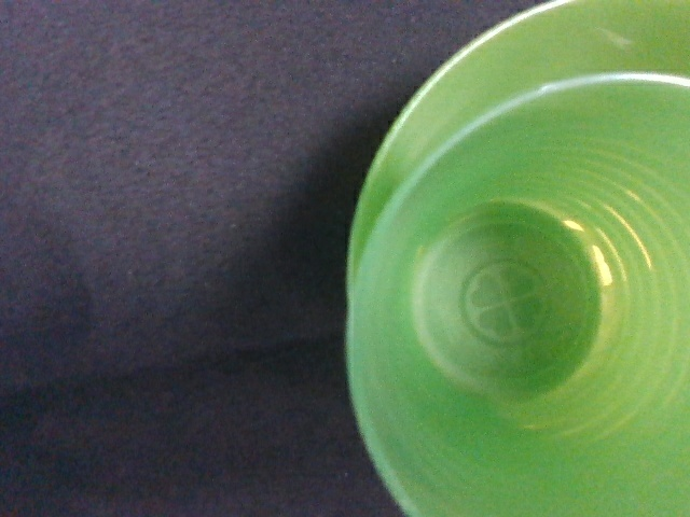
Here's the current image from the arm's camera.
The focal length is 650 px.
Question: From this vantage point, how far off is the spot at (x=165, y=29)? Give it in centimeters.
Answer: approx. 17.7 cm

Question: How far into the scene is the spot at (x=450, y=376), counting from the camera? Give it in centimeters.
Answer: approx. 17.4 cm

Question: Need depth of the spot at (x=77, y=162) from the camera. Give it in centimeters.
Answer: approx. 17.8 cm

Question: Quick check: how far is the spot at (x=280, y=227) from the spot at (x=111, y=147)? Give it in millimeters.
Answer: approx. 50 mm

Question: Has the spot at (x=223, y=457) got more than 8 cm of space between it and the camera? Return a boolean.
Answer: true

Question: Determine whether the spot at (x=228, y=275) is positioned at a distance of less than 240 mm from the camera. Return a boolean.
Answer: true

